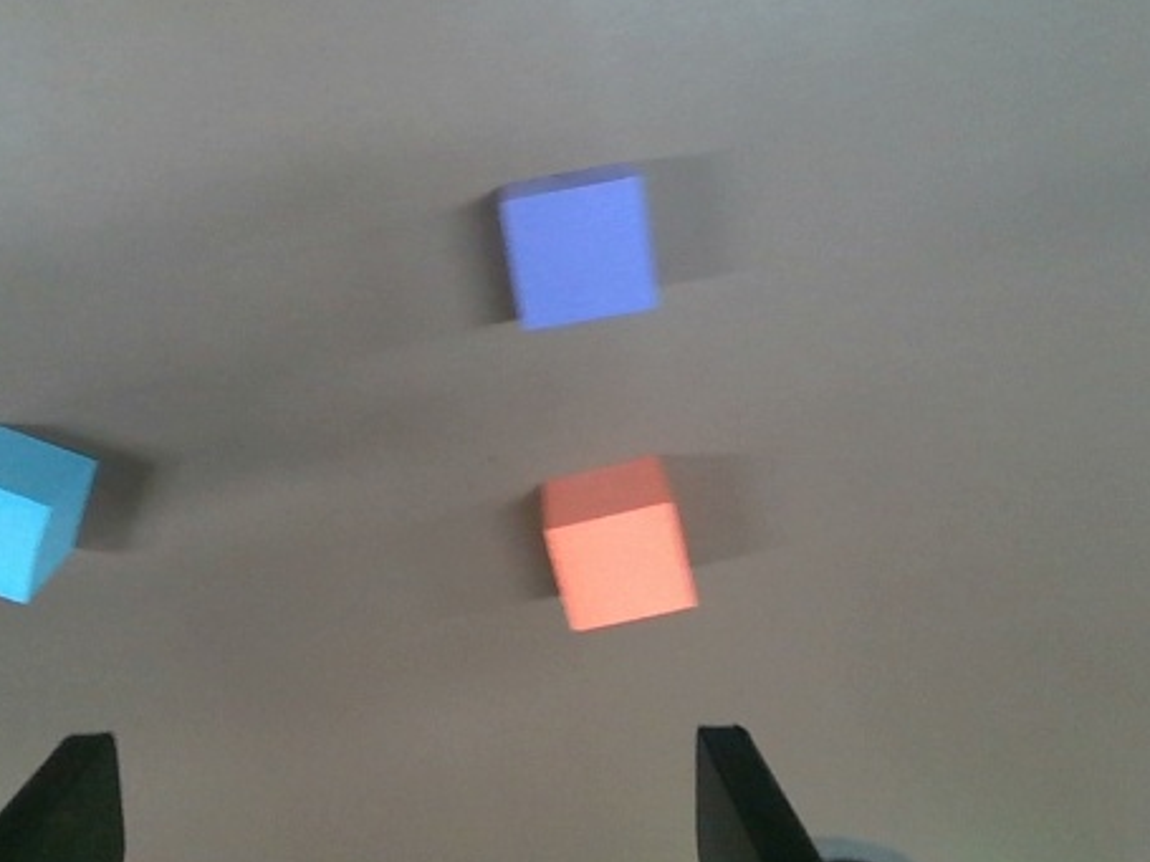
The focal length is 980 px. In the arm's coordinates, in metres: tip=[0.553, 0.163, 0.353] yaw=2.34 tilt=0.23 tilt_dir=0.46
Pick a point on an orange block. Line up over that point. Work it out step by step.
Orange block: at (615, 547)
Spot straight below the gripper: (494, 280)
Offset right in the image: about 0.062 m
Offset up in the image: about -0.120 m
Image right, in the arm's axes = (cos(yaw), sin(yaw)) = (cos(2.34), sin(2.34)) = (-0.696, 0.718)
Image up, in the arm's axes = (-sin(yaw), cos(yaw)) = (-0.718, -0.696)
Move = offset right * image right + offset up * image up = 0.062 * (-0.696, 0.718) + (-0.120) * (-0.718, -0.696) = (0.043, 0.128) m
New position = tip + move = (0.553, 0.163) + (0.043, 0.128) = (0.596, 0.291) m
Length of the move = sqrt(0.043^2 + 0.128^2) = 0.135 m
Lined up before the move (within 0.02 m)? 0.135 >= 0.02, so no
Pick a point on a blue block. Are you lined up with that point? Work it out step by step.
Blue block: at (8, 496)
Spot straight below the gripper: (494, 280)
Offset right in the image: about -0.241 m
Offset up in the image: about -0.098 m
Image right, in the arm's axes = (cos(yaw), sin(yaw)) = (cos(2.34), sin(2.34)) = (-0.696, 0.718)
Image up, in the arm's axes = (-sin(yaw), cos(yaw)) = (-0.718, -0.696)
Move = offset right * image right + offset up * image up = -0.241 * (-0.696, 0.718) + (-0.098) * (-0.718, -0.696) = (0.238, -0.105) m
New position = tip + move = (0.553, 0.163) + (0.238, -0.105) = (0.791, 0.058) m
Length of the move = sqrt(0.238^2 + (-0.105)^2) = 0.260 m
Lined up (within 0.02 m)? 0.260 >= 0.02, so no
